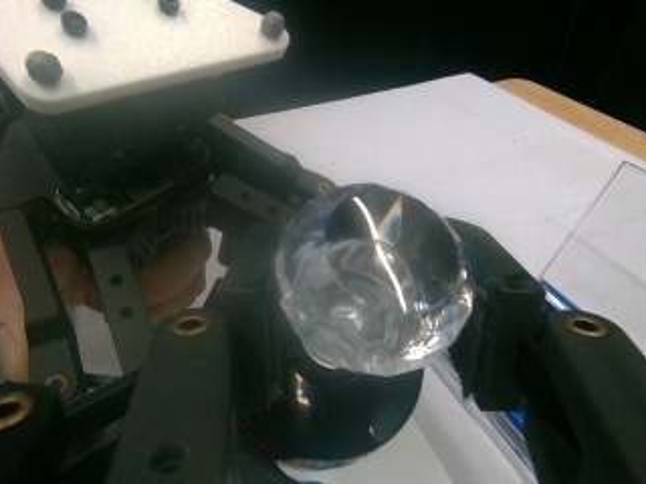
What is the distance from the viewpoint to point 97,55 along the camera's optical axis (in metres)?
0.09

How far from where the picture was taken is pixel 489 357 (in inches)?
3.07

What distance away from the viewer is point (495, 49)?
1.28 metres

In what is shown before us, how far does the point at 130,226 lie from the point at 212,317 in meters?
0.07

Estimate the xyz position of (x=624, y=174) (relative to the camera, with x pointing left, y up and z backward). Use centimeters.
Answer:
(-27.2, 6.1, -39.1)

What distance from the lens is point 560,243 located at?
0.32 m

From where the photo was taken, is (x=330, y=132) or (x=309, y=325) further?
(x=330, y=132)

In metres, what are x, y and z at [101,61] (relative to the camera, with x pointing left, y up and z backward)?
(0.043, 0.035, -0.086)

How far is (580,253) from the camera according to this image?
0.31 metres

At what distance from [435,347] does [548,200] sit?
0.34 m

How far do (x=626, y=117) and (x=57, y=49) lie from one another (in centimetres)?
162.8

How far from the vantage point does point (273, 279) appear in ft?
0.27

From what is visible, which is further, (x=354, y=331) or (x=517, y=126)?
(x=517, y=126)

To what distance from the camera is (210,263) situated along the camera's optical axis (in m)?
0.30

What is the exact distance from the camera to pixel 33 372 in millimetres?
107

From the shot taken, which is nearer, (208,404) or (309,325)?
(208,404)

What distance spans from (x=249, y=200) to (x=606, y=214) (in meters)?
0.32

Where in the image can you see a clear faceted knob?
(370, 277)
